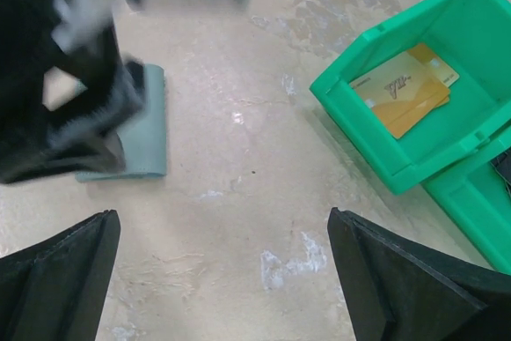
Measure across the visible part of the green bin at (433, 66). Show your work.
Real span ~ 12.0 cm
Opposite edges: (394, 17), (490, 136)
Span in pixels = sqrt((490 - 394)**2 + (136 - 17)**2) = 153 px
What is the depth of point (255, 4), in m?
0.413
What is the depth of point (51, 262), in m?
0.090
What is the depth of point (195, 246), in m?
0.315
